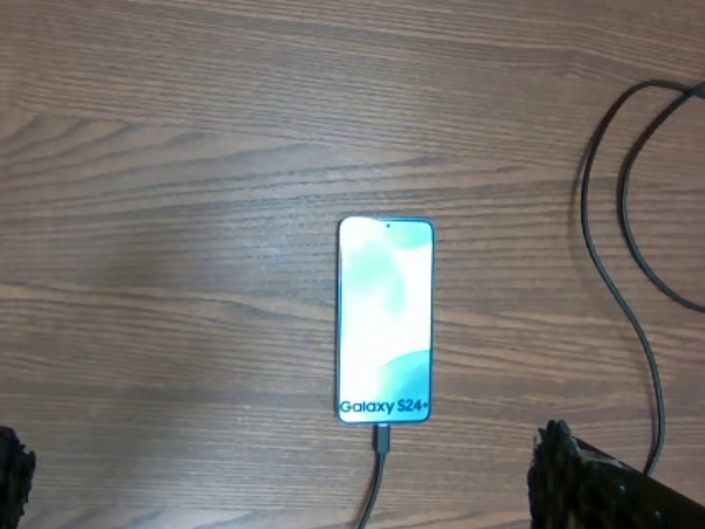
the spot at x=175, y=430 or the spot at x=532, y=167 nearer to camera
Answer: the spot at x=175, y=430
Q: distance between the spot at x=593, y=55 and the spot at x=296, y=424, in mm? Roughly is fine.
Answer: 392 mm
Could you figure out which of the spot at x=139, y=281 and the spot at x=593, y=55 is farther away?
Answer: the spot at x=593, y=55
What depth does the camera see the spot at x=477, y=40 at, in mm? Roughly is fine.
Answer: 451 mm
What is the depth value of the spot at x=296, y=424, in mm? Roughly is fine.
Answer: 410 mm
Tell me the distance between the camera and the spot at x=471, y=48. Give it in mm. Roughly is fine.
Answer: 449 mm
